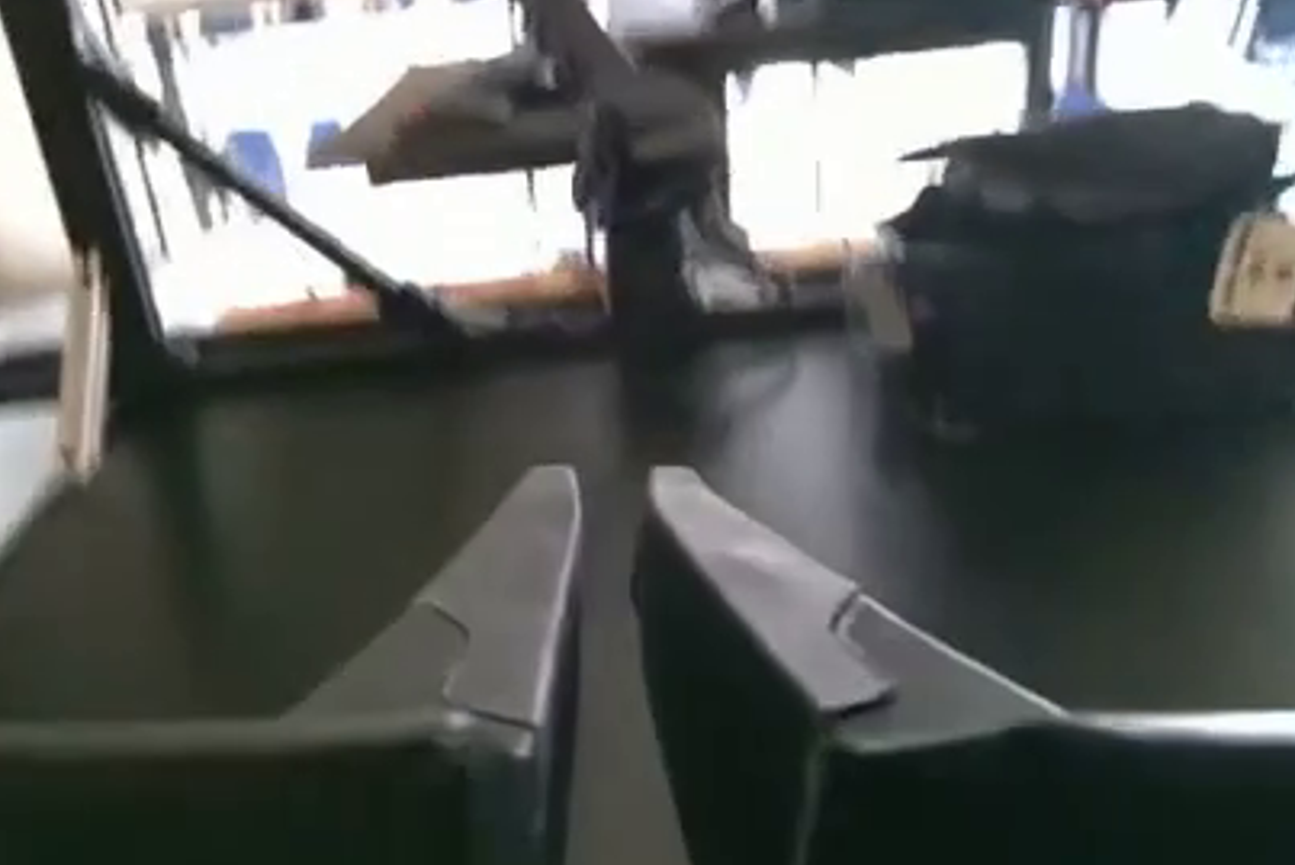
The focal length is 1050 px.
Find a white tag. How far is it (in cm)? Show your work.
Location: (1270, 268)
Edge pixels: (1266, 325), (1272, 216)
Size in pixels = √((1272 − 1266)² + (325 − 216)²) = 109 px
Real size ≈ 5.3 cm
Distance = focal length × real size / size in pixels = 1050 × 5.3 / 109 = 51.1 cm
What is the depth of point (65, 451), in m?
0.634
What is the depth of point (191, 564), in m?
0.531
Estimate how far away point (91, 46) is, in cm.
63.9
